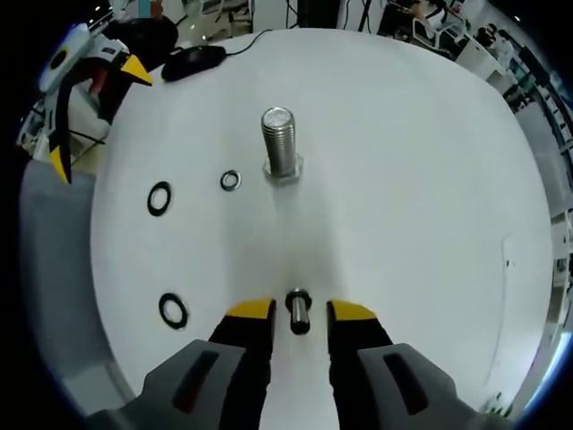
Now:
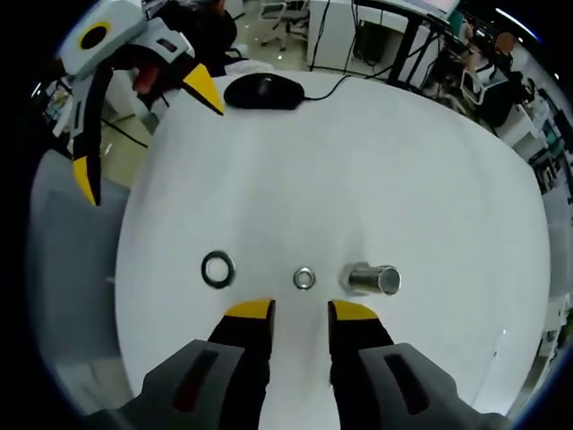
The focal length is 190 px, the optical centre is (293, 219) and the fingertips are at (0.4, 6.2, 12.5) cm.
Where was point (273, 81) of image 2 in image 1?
[201, 51]
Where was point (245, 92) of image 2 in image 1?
[176, 65]
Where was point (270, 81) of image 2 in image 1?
[199, 52]
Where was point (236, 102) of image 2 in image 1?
[171, 76]
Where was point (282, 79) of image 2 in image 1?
[207, 47]
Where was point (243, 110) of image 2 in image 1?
[177, 81]
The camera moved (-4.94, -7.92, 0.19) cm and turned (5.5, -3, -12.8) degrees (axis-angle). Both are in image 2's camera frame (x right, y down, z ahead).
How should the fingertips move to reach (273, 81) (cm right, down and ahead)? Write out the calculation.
In image 1: (201, 51)
Lens distortion: too large to triangulate
Estimated depth ≈ 20.1 cm
Right of the camera ≈ -2.6 cm
Down from the camera ≈ -18.2 cm
Offset = (right, down, depth) − fingertips = (-2.6, -18.2, 20.1) − (0.4, 6.2, 12.5) = (-3.0, -24.4, 7.6) cm
Between the fingers? no
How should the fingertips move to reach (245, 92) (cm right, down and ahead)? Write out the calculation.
In image 1: (176, 65)
Lens distortion: too large to triangulate
Estimated depth ≈ 20.2 cm
Right of the camera ≈ -6.2 cm
Down from the camera ≈ -16.5 cm
Offset = (right, down, depth) − fingertips = (-6.2, -16.5, 20.2) − (0.4, 6.2, 12.5) = (-6.6, -22.7, 7.7) cm
Between the fingers? no
